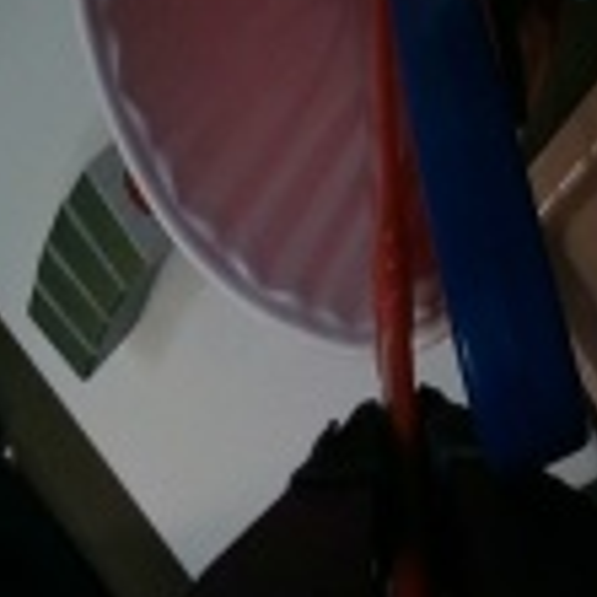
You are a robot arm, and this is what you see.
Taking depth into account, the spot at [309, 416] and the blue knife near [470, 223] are 28.1 centimetres apart.
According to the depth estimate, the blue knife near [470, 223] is 10.2 centimetres from the camera.
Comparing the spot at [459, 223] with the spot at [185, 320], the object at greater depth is the spot at [185, 320].
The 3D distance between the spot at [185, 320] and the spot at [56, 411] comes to 14.6 centimetres.
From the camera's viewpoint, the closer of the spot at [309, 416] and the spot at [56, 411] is the spot at [309, 416].
